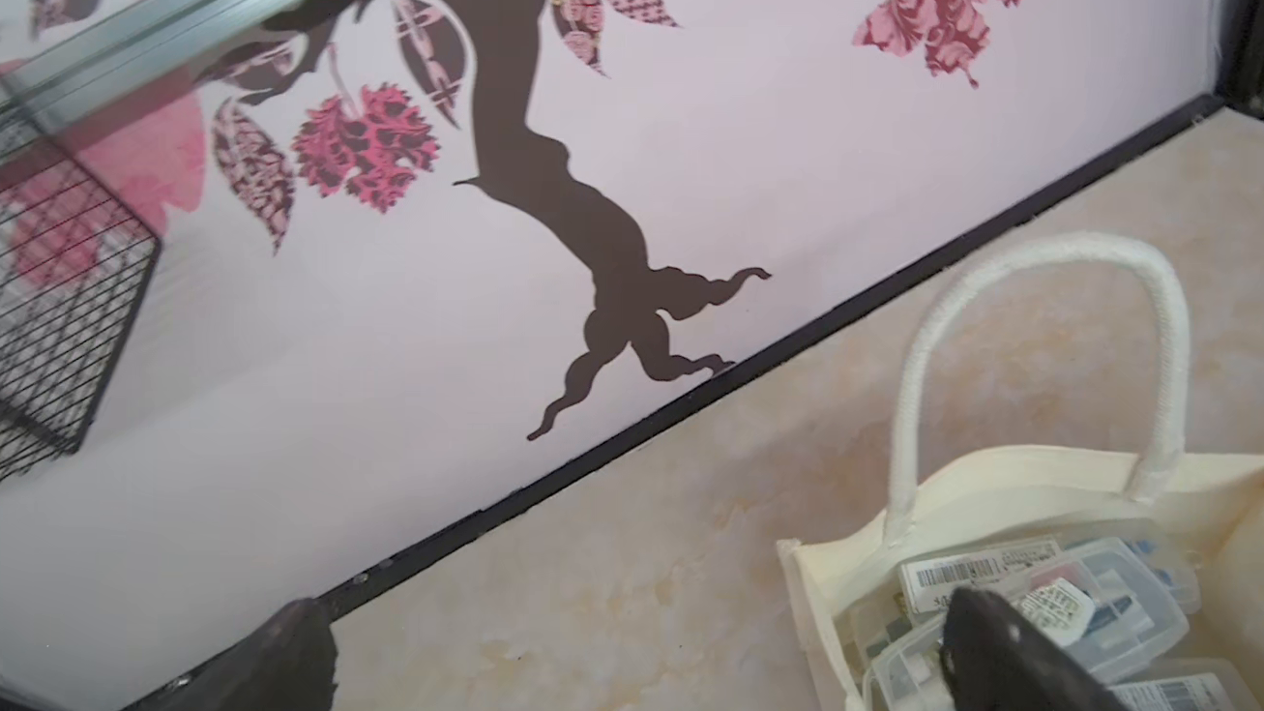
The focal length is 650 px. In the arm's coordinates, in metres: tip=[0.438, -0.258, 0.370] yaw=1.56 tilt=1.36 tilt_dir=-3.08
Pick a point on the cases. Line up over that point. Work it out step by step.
Cases: pixel (1050, 590)
Where the gripper would land: below the picture
Error right in the picture ≈ 0.119 m
Error up in the picture ≈ 0.100 m
Picture right, in the arm's axes = (cos(yaw), sin(yaw)) = (cos(1.56), sin(1.56)) = (0.011, 1.000)
Picture up, in the arm's axes = (-sin(yaw), cos(yaw)) = (-1.000, 0.011)
Move = error right × picture right + error up × picture up = 0.119 × (0.011, 1.000) + 0.100 × (-1.000, 0.011) = (-0.099, 0.120) m
Goal = tip + move = (0.438, -0.258) + (-0.099, 0.120) = (0.339, -0.138) m
Length of the move = √((-0.099)² + 0.120²) = 0.156 m
Lined up before the move (within 0.02 m)? 0.156 ≥ 0.02, so no
